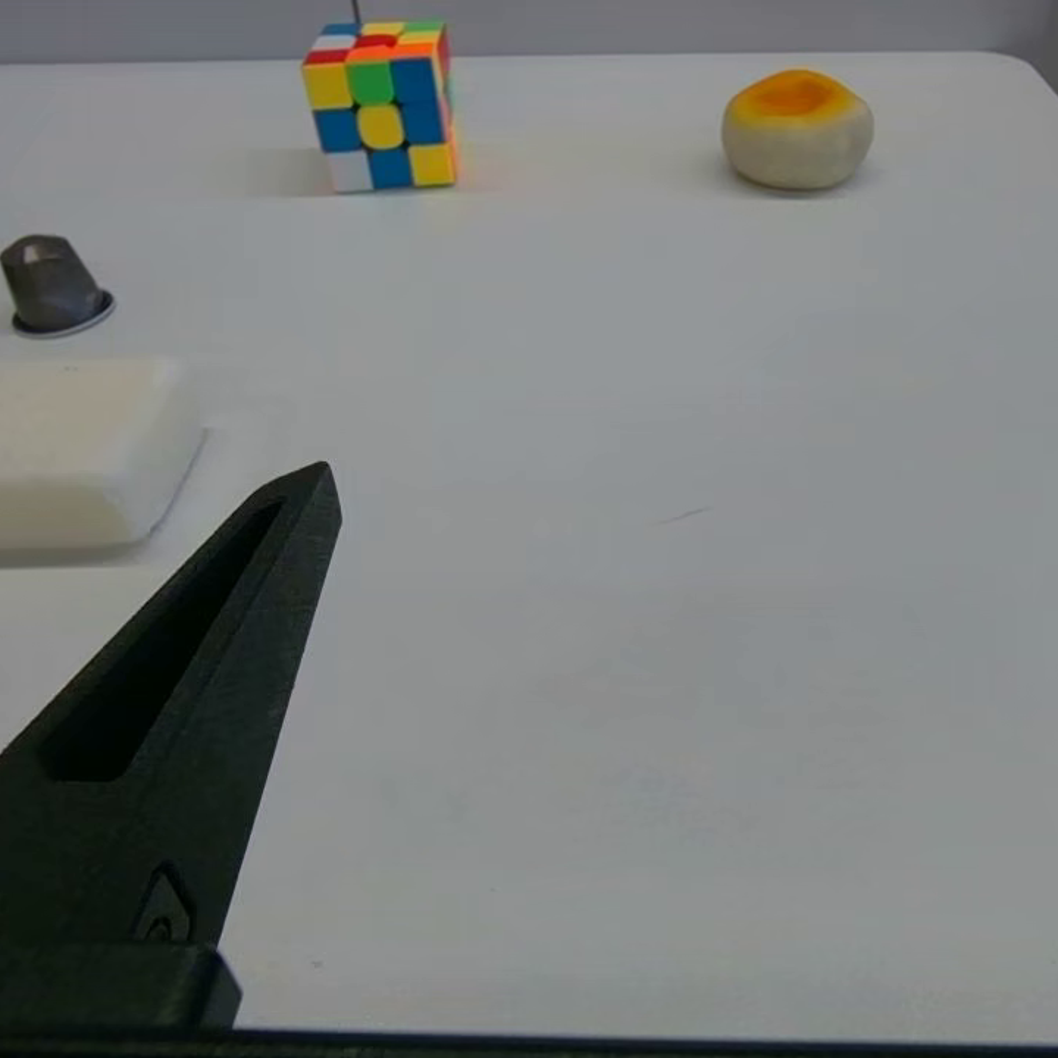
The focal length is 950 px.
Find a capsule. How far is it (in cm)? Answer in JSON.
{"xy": [52, 282], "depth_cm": 38.6}
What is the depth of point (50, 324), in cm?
40.0
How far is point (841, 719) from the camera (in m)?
0.270
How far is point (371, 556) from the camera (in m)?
0.315
